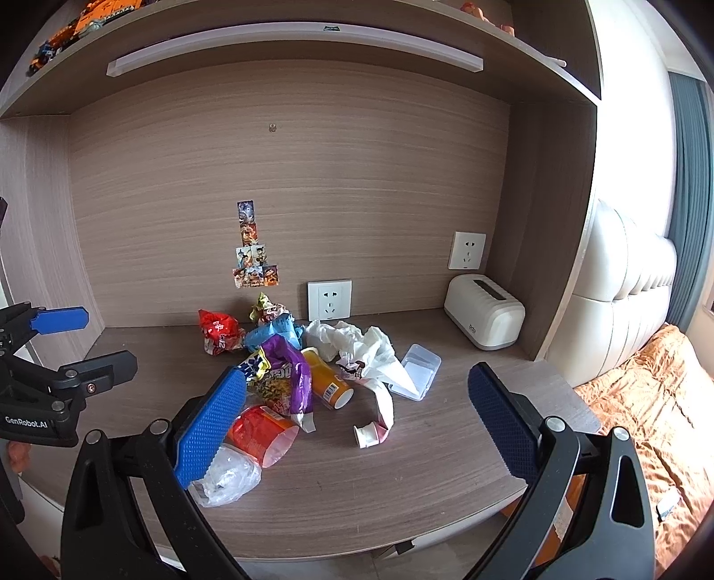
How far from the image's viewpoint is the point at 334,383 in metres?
0.352

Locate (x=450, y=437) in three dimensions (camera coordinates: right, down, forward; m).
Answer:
(0.126, 0.194, 0.316)

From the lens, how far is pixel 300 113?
366mm

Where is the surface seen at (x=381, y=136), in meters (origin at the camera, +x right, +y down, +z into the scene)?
(0.043, -0.268, 0.413)

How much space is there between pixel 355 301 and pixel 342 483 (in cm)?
36.2

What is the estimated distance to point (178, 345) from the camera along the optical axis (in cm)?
43.3

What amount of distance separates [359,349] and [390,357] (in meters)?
0.043

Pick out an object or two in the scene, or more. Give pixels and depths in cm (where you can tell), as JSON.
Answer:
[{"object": "wall socket", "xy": [467, 250], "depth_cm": 55.5}, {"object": "orange cup", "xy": [328, 379], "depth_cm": 35.5}, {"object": "clear box", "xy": [417, 370]}, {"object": "white ribbed appliance", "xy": [487, 315], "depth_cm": 45.8}, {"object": "orange cover", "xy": [647, 402]}, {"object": "small white tub", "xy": [368, 435], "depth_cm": 29.3}]

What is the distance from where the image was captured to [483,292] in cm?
49.6

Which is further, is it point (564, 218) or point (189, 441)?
point (564, 218)

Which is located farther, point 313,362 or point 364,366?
point 313,362

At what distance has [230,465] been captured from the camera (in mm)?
215

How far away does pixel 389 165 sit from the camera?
1.448 ft

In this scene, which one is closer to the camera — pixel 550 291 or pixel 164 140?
pixel 164 140

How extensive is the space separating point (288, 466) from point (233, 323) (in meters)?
0.267

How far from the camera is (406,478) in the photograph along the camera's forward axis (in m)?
0.264

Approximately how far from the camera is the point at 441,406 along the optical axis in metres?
0.367

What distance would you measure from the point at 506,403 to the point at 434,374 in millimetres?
337
